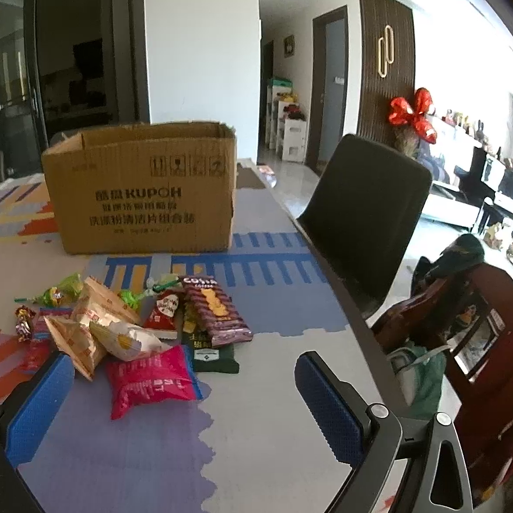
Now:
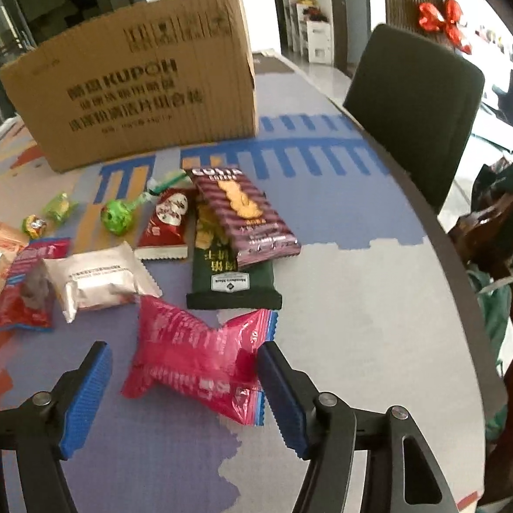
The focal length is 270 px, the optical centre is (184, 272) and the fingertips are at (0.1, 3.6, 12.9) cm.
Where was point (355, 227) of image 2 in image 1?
[293, 321]
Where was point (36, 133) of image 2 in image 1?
[60, 217]
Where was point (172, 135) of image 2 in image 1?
[166, 243]
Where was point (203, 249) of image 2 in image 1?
[188, 332]
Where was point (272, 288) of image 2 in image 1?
[233, 360]
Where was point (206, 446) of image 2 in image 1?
[191, 455]
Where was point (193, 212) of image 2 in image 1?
[181, 307]
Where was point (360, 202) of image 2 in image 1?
[299, 304]
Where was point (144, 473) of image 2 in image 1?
[147, 475]
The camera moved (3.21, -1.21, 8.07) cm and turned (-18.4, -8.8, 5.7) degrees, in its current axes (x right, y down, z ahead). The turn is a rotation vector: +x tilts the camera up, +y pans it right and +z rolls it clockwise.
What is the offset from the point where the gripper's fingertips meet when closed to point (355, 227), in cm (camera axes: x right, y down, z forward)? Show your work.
In image 1: (293, 321)
Lens distortion: too large to triangulate
Depth by eye ≈ 15.9 cm
Right of the camera ≈ 11.9 cm
Down from the camera ≈ -3.1 cm
Offset = (right, down, depth) - fingertips = (11.9, -3.1, 15.9) - (0.1, 3.6, 12.9) = (11.8, -6.7, 3.0) cm
Between the fingers? no
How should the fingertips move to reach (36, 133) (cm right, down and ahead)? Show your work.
In image 1: (60, 217)
Lens distortion: too large to triangulate
Depth by eye ≈ 22.8 cm
Right of the camera ≈ -15.7 cm
Down from the camera ≈ -14.8 cm
Offset = (right, down, depth) - fingertips = (-15.7, -14.8, 22.8) - (0.1, 3.6, 12.9) = (-15.8, -18.4, 9.9) cm
Between the fingers? no
